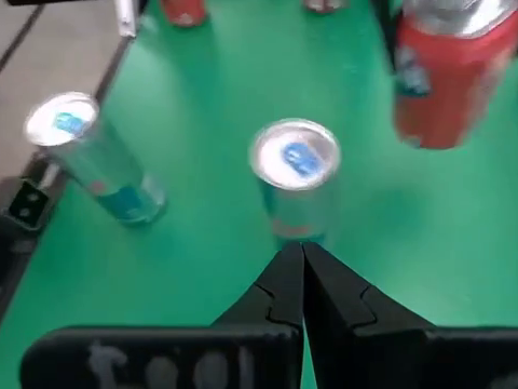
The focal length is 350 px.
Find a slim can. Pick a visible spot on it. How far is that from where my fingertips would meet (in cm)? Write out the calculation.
Where the fingertips would meet: pixel (301, 256), depth ≈ 10.9 cm
Slim can: pixel (81, 142), depth ≈ 25.0 cm
Ahead = object depth − fingertip depth = 25.0 − 10.9 = 14.1 cm
Right of the fingertips ≈ -14.5 cm
Down from the fingertips ≈ -5.8 cm
Distance = √(ahead² + right² + down²) = √(14.1² + (-14.5)² + (-5.8)²) = 21.0 cm
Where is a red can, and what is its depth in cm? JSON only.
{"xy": [460, 38], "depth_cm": 18.1}
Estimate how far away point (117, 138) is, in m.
0.281
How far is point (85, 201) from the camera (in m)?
0.379
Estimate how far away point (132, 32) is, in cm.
52.9
